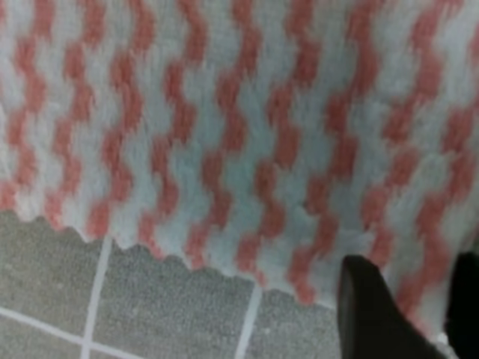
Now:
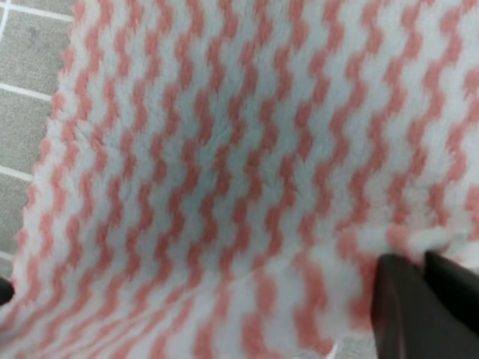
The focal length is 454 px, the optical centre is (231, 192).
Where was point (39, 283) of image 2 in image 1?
out of view
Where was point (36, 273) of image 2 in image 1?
out of view
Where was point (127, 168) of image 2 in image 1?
out of view
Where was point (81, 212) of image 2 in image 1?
out of view
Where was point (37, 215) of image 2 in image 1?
out of view
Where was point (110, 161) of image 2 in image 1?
out of view
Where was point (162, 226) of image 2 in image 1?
out of view
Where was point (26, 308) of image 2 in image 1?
out of view
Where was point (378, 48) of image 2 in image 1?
out of view
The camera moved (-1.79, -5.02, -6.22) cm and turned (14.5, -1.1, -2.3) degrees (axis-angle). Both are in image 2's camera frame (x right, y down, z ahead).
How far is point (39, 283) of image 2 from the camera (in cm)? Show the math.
In image 1: out of view, so can't triangulate
Depth: about 18.0 cm
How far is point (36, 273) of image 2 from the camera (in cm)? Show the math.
In image 1: out of view, so can't triangulate
Depth: about 18.1 cm
